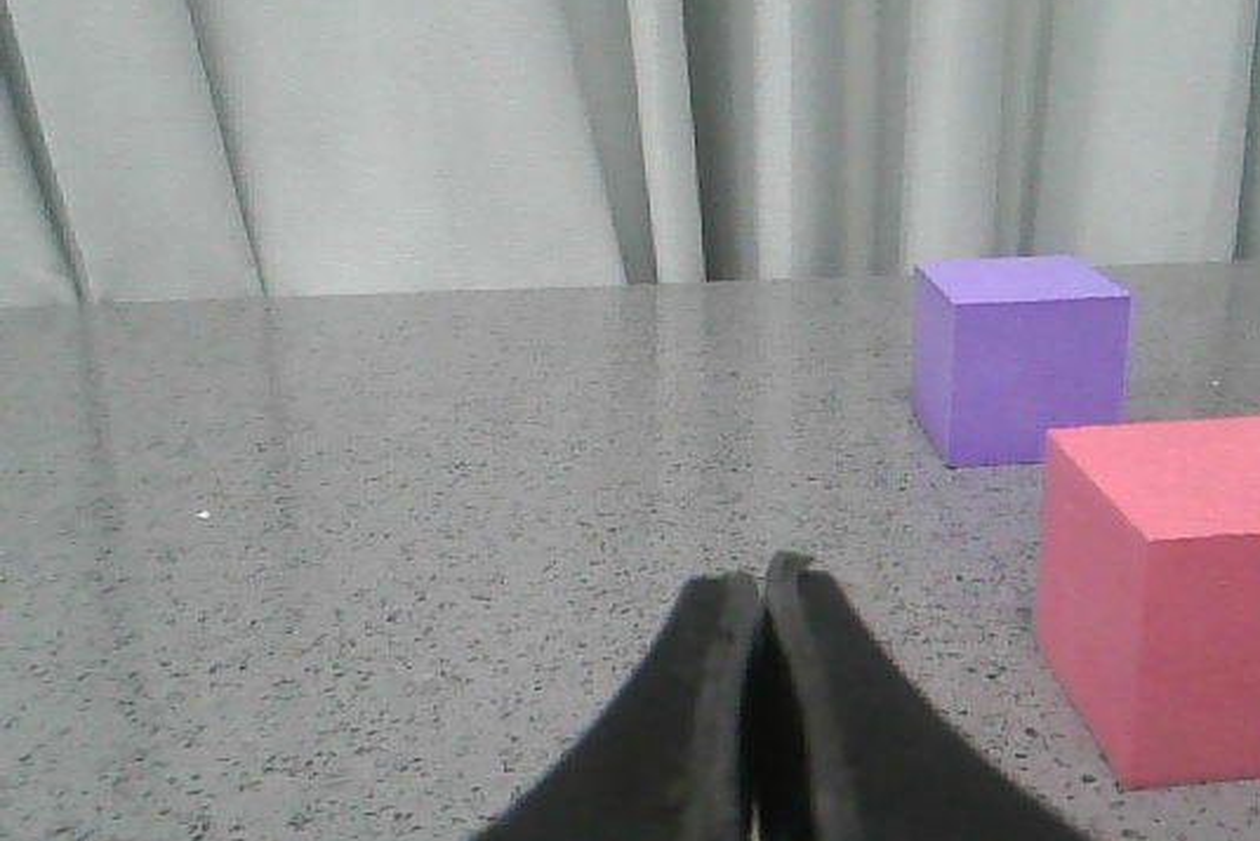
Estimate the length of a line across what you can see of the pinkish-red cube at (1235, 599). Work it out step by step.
Physical size ≈ 8.2 cm
Edge pixels: (1235, 418), (1235, 776)
Size in pixels = 776 - 418 = 358 px
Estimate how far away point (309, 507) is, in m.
0.385
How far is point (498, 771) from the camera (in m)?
0.255
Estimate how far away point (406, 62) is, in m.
0.613
